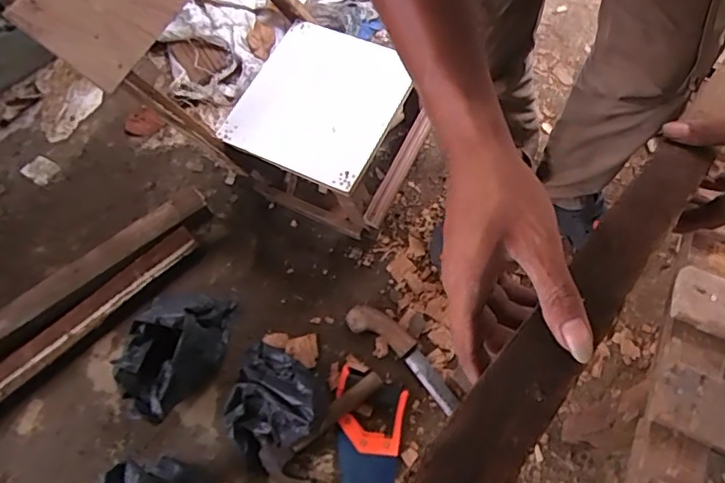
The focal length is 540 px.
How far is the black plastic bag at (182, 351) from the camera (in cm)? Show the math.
Opposite edges: (200, 294), (142, 419)
Actual size ≈ 22.8 cm
Size in pixels = √((200 - 142)² + (419 - 294)²) = 138 px
Depth = focal length · actual size / size in pixels = 540 · 22.8 / 138 = 89.2 cm
